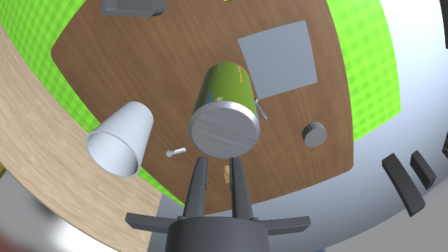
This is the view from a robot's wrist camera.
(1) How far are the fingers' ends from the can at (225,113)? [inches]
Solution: about 1.6 inches
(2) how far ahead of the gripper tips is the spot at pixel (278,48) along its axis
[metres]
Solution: about 0.155 metres
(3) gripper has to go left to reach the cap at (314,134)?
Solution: no
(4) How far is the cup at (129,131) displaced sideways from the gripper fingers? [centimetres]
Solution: left by 12.0 centimetres
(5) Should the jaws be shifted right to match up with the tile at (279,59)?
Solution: yes
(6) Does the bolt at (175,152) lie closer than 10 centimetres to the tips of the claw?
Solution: no
